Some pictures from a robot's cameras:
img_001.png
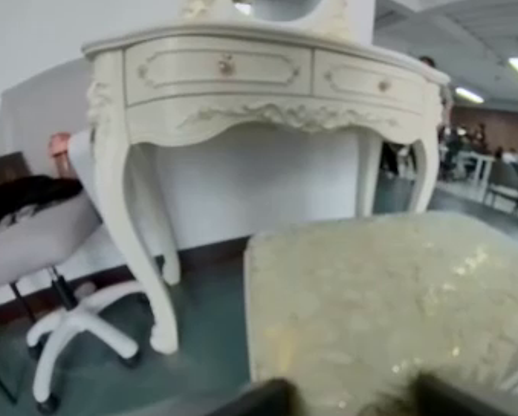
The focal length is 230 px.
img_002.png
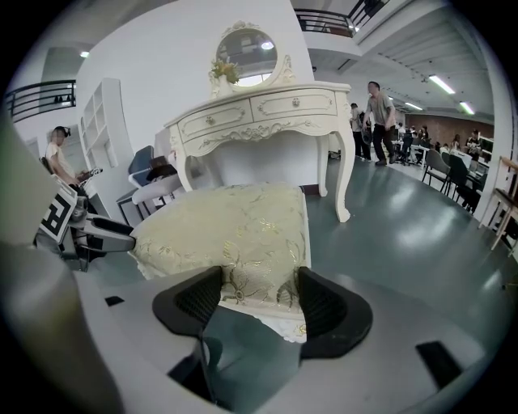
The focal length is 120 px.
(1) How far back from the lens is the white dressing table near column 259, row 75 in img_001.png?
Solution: Close to 0.508 m.
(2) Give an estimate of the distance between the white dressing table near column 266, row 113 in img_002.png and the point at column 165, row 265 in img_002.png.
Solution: It comes to 0.625 m.
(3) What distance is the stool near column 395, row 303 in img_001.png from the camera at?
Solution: The camera is 0.090 m from the stool near column 395, row 303 in img_001.png.
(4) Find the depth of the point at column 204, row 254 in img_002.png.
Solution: Roughly 0.101 m.
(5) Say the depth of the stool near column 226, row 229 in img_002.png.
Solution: Depth: 0.115 m.
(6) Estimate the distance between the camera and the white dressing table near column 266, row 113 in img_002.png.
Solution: The camera is 0.468 m from the white dressing table near column 266, row 113 in img_002.png.
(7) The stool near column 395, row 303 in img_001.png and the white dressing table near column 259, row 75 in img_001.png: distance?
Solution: It comes to 0.539 m.
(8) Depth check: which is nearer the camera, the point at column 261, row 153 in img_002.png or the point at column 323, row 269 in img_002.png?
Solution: The point at column 323, row 269 in img_002.png is the nearer one.
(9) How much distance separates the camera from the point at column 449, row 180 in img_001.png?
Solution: 4.283 m or so.
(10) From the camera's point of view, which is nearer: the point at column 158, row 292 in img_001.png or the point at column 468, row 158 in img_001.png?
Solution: The point at column 158, row 292 in img_001.png, it seems.
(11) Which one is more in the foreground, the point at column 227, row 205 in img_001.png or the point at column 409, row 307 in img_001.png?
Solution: Closer: the point at column 409, row 307 in img_001.png
